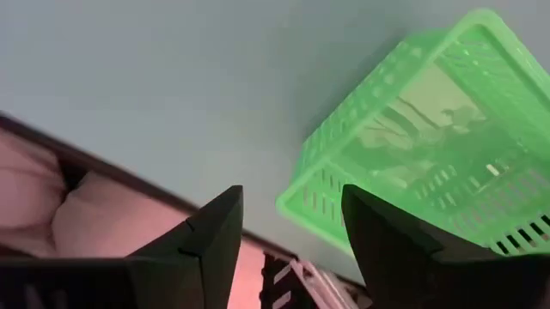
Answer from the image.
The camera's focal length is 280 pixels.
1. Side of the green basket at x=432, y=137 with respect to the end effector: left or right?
Right
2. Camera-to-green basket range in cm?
Approximately 16.8 centimeters
